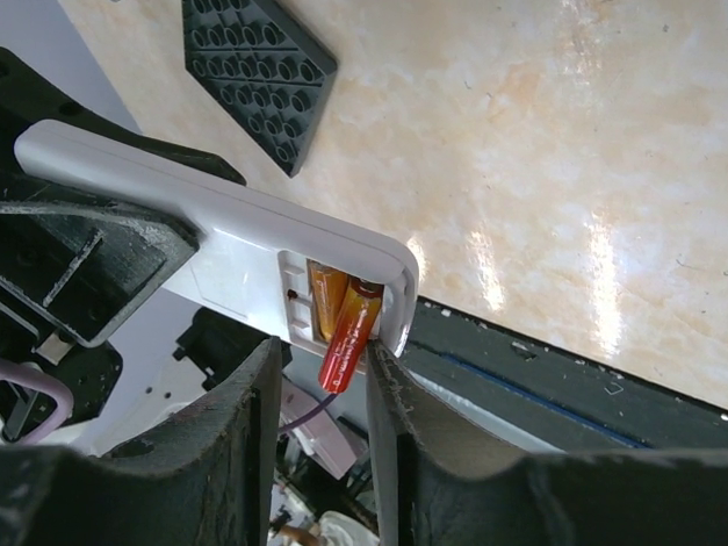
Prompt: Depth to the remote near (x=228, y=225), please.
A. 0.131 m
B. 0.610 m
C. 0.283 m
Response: A

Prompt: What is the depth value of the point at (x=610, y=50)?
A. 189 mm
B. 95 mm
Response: A

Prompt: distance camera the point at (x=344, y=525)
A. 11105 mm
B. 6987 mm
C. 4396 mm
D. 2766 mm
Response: D

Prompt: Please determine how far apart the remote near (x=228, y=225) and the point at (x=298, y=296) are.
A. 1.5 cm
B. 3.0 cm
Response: B

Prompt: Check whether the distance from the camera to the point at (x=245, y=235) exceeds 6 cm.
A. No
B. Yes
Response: B

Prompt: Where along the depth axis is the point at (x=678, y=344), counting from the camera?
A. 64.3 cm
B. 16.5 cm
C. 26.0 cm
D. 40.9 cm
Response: C

